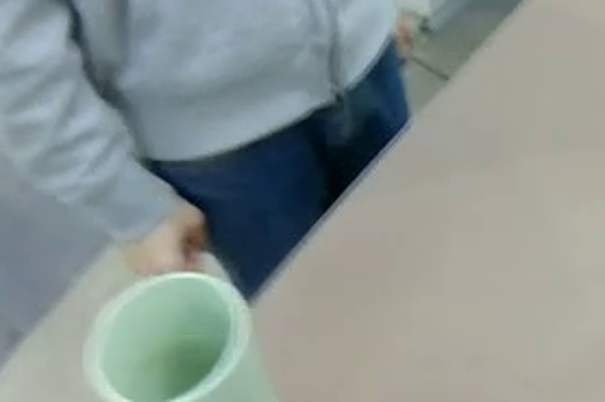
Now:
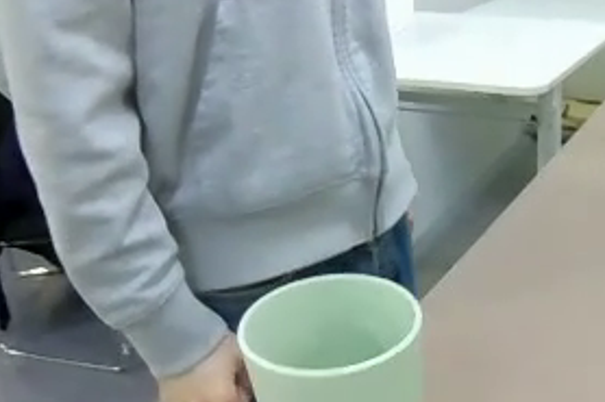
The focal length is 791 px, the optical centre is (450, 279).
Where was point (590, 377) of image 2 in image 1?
[504, 290]
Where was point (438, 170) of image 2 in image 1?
out of view
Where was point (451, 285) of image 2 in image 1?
[398, 156]
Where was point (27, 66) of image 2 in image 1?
out of view
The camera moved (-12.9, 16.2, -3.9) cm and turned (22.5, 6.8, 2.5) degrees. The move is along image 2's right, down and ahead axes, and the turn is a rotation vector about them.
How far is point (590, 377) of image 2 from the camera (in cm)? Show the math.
Same point in image 1: (504, 290)
Lens distortion: small
Corrected for the turn = (504, 290) rotated by (-22.5, -6.8, -2.5) degrees = (417, 619)
Parallax in y = 619 - 377 = 242 px
Pixels from centre = 619 - 279 = 340 px
Depth = (focal length * move down - pixels from centre * move ahead) / parallax = (791 * 16.2 - 340 * (-3.9)) / 242 = (12814.2 - (-1326)) / 242 = 14140.2 / 242 = 58.4 cm
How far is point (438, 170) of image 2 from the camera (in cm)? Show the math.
Same point in image 1: out of view, so can't triangulate
Depth ≈ 271.9 cm
